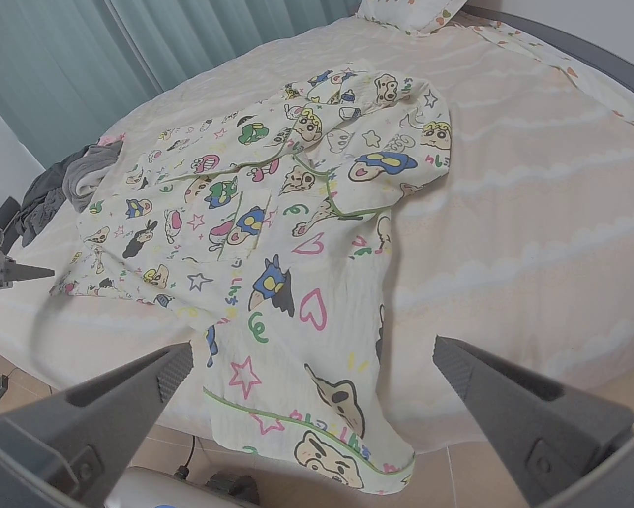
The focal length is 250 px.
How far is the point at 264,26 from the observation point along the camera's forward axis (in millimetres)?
1117

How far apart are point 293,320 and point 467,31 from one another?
73.9 centimetres

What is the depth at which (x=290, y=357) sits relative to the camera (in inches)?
6.42

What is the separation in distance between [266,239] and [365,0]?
117.6 cm

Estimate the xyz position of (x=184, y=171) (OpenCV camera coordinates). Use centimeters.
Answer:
(-20.5, -12.4, 34.9)

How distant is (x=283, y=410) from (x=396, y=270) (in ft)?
0.403

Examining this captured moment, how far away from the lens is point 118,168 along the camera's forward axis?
532mm

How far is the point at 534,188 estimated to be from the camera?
0.180 meters

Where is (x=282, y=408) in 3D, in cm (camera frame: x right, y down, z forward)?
(-2.2, 10.1, 15.4)

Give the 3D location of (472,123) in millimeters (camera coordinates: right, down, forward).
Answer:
(181, -143, 243)

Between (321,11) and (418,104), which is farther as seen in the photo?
(321,11)

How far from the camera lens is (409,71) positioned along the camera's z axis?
361 millimetres

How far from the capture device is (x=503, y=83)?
0.273 meters

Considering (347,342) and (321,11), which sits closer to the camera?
(347,342)

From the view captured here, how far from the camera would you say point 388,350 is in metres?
0.158

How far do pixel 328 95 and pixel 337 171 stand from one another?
0.662 feet

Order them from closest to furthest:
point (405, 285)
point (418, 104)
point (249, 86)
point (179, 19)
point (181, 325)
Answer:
point (405, 285) → point (181, 325) → point (418, 104) → point (249, 86) → point (179, 19)

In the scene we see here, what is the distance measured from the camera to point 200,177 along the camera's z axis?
336mm

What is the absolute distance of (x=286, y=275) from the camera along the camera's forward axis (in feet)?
0.586

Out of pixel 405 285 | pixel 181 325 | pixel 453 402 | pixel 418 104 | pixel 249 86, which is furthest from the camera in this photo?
pixel 249 86

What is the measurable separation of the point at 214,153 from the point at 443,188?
333 millimetres

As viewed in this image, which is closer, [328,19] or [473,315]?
[473,315]

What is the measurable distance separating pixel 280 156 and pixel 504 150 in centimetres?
25.5
